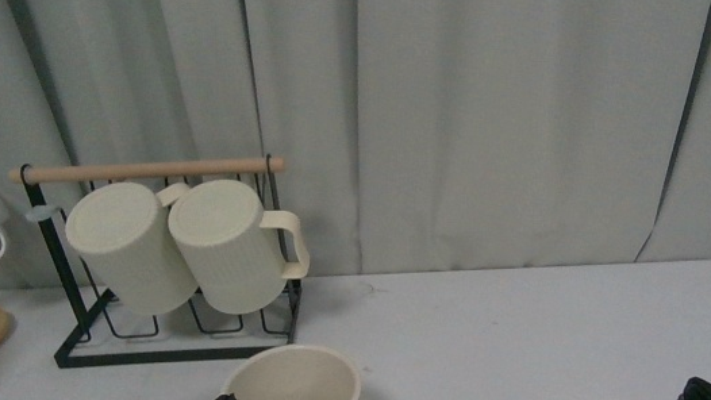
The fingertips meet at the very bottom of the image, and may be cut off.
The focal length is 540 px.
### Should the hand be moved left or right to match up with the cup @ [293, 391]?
Left.

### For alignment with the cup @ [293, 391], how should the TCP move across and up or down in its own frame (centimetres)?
Left: 8.7 cm; down: 22.1 cm.

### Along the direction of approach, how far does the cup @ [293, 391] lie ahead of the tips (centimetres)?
Around 24.6 cm.

